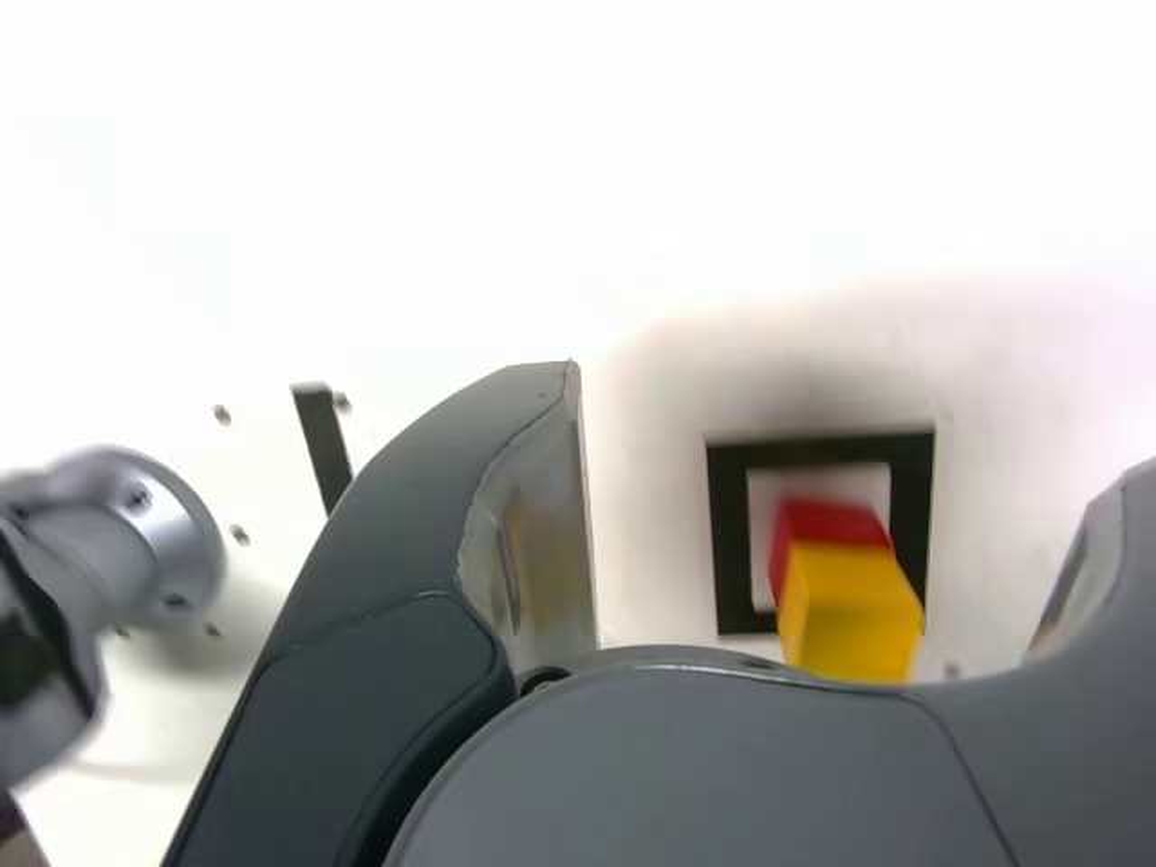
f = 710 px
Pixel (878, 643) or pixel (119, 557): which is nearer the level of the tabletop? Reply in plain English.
It's pixel (119, 557).
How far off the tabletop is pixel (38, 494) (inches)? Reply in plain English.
It's 0.9 inches up.
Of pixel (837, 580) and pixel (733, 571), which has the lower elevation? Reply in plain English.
Pixel (733, 571) is lower.
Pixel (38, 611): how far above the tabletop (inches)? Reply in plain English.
Its height is 3.4 inches.
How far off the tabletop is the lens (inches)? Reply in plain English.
It's 11.8 inches up.
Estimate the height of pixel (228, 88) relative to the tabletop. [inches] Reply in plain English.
It's 0.0 inches up.
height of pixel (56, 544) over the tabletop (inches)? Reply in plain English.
Its height is 2.2 inches.
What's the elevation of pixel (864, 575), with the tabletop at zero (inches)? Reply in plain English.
Its height is 2.3 inches.
